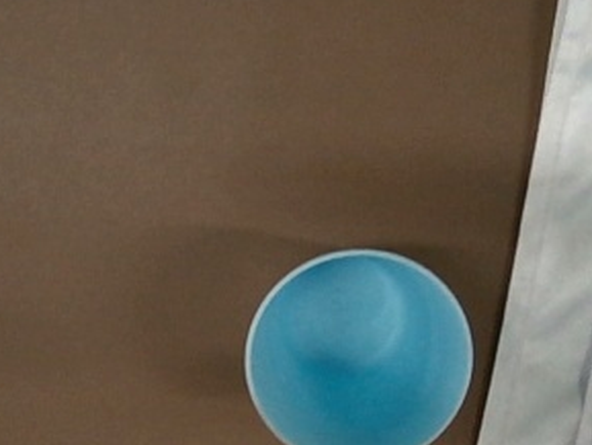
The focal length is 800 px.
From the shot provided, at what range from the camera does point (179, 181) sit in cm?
34.4

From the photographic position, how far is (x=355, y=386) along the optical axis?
13.39 inches

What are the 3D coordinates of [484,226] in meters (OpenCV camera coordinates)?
(0.082, 0.002, 0.345)

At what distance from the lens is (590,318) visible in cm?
34.6

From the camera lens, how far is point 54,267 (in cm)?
34.6

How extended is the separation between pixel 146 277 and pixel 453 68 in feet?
0.521

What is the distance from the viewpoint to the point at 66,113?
34.2 cm

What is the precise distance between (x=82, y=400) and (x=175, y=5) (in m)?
0.176

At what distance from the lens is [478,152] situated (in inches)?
13.49

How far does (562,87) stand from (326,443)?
177 mm

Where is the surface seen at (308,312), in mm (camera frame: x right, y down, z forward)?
(5, 40, 347)

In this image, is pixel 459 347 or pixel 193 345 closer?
pixel 459 347

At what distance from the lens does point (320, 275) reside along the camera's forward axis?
1.133 ft

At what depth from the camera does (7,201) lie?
1.129 ft

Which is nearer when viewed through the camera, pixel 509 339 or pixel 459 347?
pixel 459 347

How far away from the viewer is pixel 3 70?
34.0 centimetres

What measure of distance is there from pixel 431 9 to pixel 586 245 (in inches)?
4.75

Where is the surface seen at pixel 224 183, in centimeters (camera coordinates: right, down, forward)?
(-3.1, -1.6, 34.4)

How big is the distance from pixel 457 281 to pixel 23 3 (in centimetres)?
21.8

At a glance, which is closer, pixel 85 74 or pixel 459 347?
pixel 459 347

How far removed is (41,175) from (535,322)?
0.224 metres
